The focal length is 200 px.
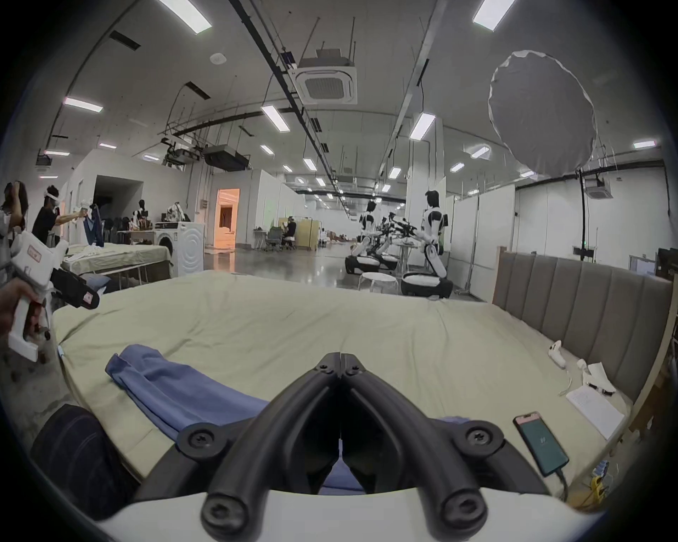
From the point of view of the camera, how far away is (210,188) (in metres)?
6.787

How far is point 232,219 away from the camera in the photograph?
7.287 metres

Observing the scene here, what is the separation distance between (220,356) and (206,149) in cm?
768.1

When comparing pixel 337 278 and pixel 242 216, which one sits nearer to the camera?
pixel 337 278

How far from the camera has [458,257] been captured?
3.620 meters

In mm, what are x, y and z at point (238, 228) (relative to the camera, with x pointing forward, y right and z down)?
(7142, -3906, -1658)

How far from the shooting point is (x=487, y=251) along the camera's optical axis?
2.625m

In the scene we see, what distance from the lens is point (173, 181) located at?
532.5 cm

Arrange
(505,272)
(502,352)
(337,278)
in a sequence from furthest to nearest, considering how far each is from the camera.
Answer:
(337,278) → (505,272) → (502,352)

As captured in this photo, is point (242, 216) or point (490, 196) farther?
point (242, 216)

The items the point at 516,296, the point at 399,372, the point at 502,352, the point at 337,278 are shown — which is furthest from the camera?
the point at 337,278

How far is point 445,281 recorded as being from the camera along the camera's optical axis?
2505 mm

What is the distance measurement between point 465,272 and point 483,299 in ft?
2.574

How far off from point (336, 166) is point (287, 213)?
3159mm

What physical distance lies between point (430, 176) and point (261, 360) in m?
6.850

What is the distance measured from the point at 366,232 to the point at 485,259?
2311 millimetres

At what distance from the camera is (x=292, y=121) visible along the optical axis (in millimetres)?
5997

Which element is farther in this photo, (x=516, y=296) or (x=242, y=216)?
(x=242, y=216)

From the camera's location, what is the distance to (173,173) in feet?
17.294

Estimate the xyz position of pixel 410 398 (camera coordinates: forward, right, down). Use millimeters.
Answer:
(335, 143, 256)

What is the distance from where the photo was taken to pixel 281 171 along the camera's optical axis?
8.235 metres

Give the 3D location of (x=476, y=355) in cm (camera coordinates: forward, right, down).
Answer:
(48.4, 41.7, 25.6)

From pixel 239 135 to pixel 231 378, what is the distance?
951.8 cm
